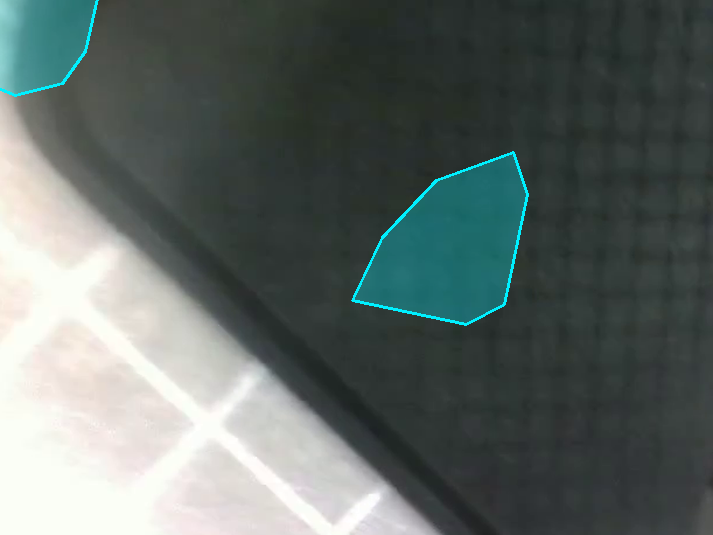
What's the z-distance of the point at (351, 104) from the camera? 0.276 meters
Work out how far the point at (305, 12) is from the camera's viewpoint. 0.269 meters
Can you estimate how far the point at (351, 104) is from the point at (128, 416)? 0.100 meters
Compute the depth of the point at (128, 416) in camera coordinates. 0.279 meters
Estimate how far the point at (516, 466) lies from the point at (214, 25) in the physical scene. 0.147 meters
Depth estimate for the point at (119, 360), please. 0.276 meters
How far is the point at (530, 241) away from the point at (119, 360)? 0.115 meters
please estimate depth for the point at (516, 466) 0.302 meters
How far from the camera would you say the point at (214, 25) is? 0.265 meters
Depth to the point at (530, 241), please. 0.292 meters
